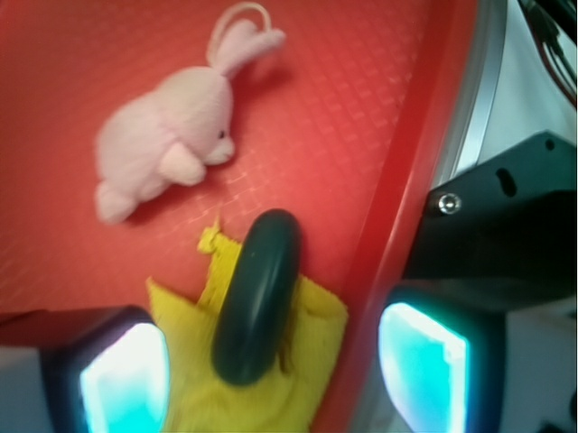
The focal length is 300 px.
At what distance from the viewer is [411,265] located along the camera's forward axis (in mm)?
122

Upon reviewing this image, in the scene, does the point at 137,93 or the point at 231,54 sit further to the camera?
the point at 137,93

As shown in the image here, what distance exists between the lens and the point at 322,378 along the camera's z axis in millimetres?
111

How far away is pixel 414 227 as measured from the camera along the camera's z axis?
12.3 centimetres

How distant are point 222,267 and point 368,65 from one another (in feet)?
0.40

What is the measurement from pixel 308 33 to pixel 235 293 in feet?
0.43

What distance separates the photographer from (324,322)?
0.11 metres

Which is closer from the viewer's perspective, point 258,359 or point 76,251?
point 258,359

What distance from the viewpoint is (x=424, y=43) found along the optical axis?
14.1cm

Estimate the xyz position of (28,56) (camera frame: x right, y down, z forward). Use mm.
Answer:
(-143, -96, 155)

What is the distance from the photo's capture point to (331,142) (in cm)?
14.3

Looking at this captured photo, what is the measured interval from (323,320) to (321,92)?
106 mm

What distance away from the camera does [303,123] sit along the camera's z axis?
0.473ft

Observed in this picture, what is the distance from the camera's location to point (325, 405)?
0.12 metres

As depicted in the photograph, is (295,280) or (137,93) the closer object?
(295,280)

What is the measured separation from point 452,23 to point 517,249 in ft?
0.34

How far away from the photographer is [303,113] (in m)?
0.14

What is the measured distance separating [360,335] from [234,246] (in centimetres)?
6.7

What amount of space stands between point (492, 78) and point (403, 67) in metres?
0.04

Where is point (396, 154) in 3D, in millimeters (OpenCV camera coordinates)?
(56, -30, 135)

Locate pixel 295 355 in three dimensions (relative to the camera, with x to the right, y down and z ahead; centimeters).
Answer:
(0.8, 5.2, 11.3)
